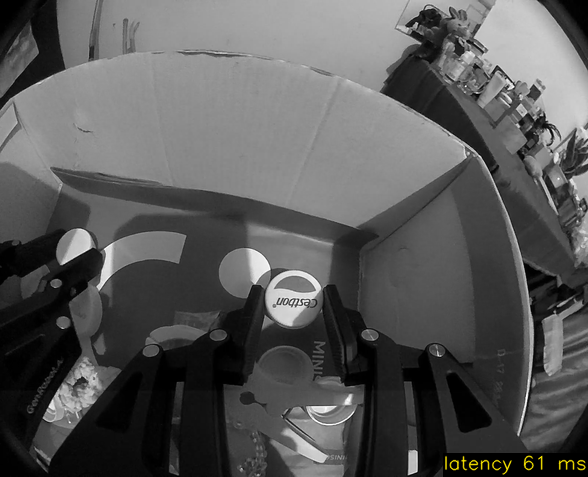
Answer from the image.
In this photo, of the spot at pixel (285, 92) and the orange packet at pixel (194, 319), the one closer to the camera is the spot at pixel (285, 92).
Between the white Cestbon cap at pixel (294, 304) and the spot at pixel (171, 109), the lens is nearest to the spot at pixel (171, 109).
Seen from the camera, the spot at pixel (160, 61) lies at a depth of 5.3 cm.
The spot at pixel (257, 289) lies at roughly 11.2 cm from the camera.
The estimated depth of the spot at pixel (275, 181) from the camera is 10.5 cm.
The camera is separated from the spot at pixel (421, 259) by 10.3 cm.
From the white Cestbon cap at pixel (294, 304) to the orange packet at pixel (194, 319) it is 5.7 cm.
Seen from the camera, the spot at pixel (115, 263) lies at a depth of 11.4 cm.
